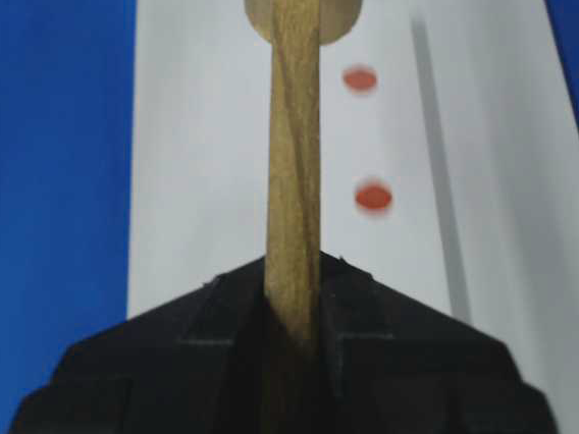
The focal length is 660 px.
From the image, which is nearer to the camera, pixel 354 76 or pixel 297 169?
pixel 297 169

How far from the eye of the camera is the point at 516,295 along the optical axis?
1.016 feet

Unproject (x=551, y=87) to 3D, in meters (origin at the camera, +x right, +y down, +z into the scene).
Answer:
(0.142, -0.071, 0.359)

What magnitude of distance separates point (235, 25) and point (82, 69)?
87 millimetres

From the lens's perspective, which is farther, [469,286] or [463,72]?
[463,72]

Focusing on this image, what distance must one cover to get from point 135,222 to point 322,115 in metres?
0.105

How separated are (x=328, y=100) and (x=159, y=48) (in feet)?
0.331

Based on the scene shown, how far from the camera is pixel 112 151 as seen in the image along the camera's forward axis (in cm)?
34.0

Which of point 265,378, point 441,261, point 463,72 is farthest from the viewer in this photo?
point 463,72

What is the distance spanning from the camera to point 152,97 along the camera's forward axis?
34.9 cm

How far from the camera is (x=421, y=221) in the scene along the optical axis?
11.90 inches

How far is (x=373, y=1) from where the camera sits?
0.356m

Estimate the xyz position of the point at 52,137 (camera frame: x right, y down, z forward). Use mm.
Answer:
(-121, -41, 342)

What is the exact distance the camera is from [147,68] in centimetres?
35.6

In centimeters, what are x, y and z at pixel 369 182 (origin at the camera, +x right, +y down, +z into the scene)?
(3.7, -1.6, 31.0)

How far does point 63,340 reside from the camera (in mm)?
299

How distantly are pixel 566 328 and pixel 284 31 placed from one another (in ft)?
0.758

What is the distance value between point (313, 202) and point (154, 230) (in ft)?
0.663

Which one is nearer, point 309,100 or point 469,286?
point 309,100

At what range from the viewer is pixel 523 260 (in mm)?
318

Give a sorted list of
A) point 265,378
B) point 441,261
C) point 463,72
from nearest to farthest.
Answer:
point 265,378, point 441,261, point 463,72

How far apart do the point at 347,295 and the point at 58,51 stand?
30.5 centimetres

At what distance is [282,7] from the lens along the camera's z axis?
0.447 feet
